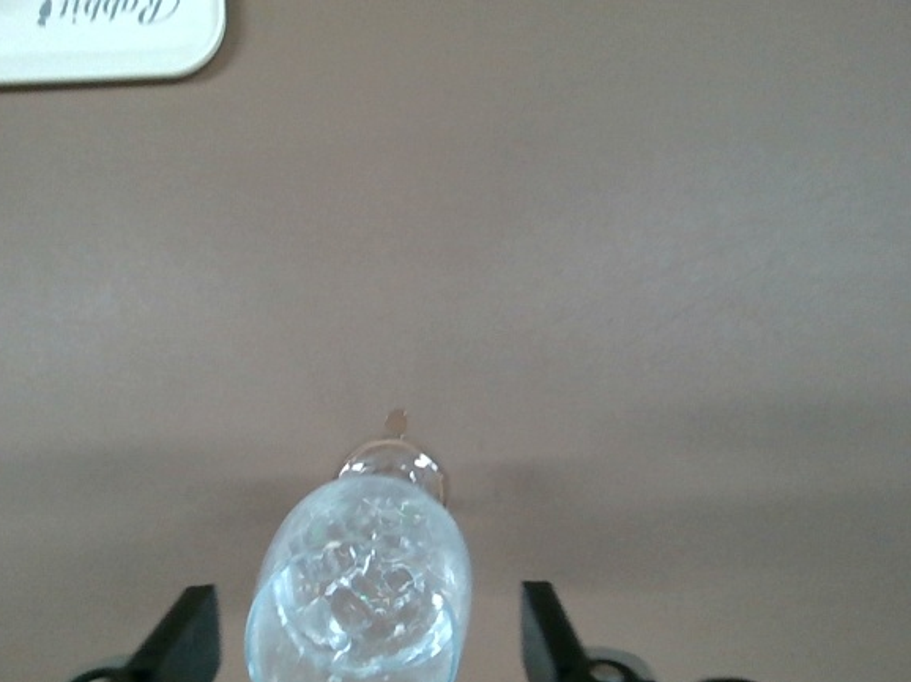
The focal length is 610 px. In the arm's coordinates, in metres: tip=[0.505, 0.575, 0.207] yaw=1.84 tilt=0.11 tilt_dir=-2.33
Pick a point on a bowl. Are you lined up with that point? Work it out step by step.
Bowl: pixel (361, 632)
Where the gripper would land: (379, 569)
Error right in the image ≈ -0.005 m
Error up in the image ≈ -0.016 m
Image right, in the arm's axes = (cos(yaw), sin(yaw)) = (cos(1.84), sin(1.84)) = (-0.266, 0.964)
Image up, in the arm's axes = (-sin(yaw), cos(yaw)) = (-0.964, -0.266)
Move = error right · image right + error up · image up = -0.005 · (-0.266, 0.964) + (-0.016) · (-0.964, -0.266) = (0.017, -0.001) m
Goal = tip + move = (0.505, 0.575) + (0.017, -0.001) = (0.522, 0.574) m
Length of the move = √(0.017² + (-0.001)²) = 0.017 m
Lined up (within 0.02 m)? 0.017 < 0.02, so yes
